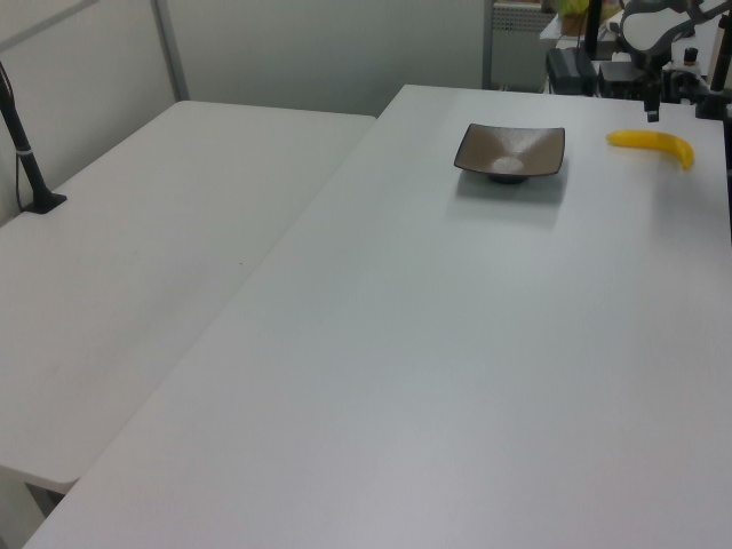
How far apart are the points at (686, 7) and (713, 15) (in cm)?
4.2
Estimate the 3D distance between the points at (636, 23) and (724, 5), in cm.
15.2
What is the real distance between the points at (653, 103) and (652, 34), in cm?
25.3
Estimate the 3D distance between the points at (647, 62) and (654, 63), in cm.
1.3
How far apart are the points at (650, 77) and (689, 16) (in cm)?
27.9
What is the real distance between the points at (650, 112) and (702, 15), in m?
0.343
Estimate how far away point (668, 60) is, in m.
1.347
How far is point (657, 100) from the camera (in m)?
1.364
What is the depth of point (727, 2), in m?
1.038
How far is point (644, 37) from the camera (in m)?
1.172
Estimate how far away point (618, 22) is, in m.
1.347
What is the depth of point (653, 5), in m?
1.137
